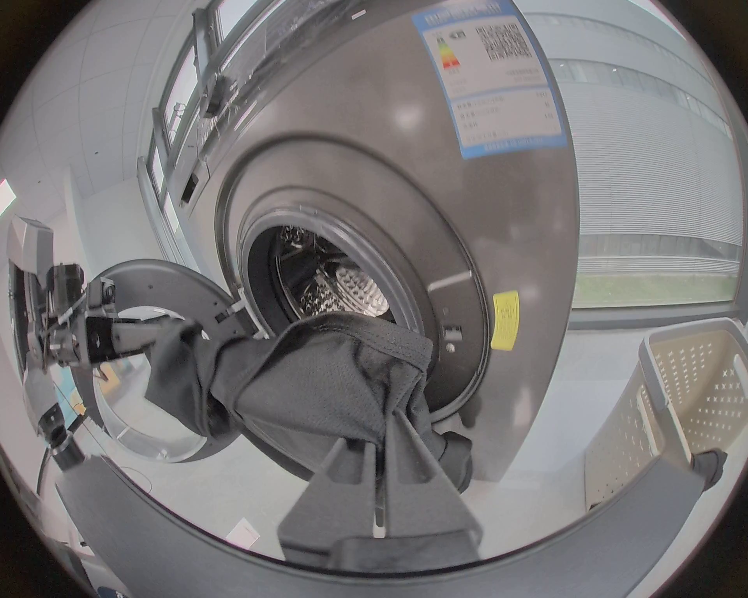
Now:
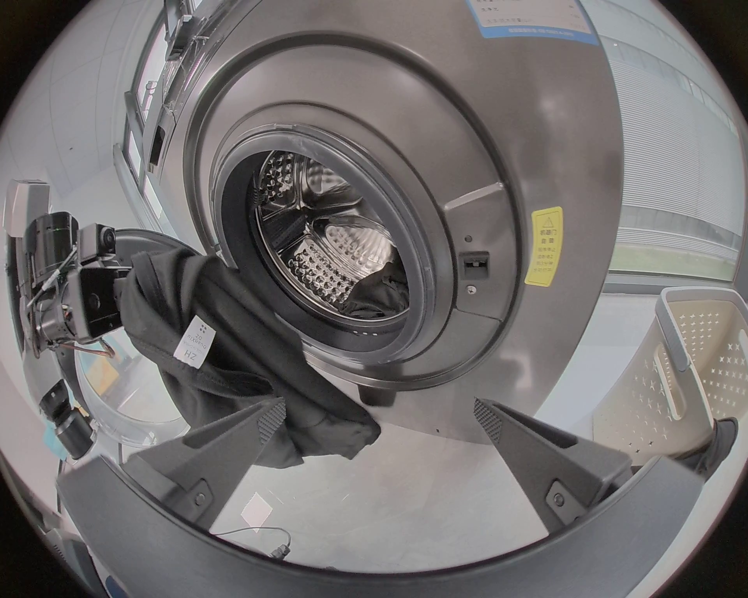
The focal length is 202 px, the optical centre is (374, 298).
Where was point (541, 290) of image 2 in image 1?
[504, 353]
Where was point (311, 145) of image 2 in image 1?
[324, 226]
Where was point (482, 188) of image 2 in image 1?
[456, 274]
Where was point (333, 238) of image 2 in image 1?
[342, 278]
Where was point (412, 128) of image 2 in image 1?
[402, 226]
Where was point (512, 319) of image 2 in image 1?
[485, 372]
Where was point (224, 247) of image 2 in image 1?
[246, 287]
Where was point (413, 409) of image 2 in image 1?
hidden
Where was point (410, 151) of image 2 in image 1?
[401, 242]
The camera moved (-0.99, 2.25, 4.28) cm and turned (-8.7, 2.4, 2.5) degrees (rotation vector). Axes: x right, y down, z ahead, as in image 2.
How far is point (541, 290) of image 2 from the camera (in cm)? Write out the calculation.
Same point in image 1: (504, 353)
Lens distortion: too large to triangulate
Depth by eye ≈ 11.9 cm
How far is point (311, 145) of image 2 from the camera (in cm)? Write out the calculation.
Same point in image 1: (324, 226)
Lens distortion: too large to triangulate
Depth by eye ≈ 12.4 cm
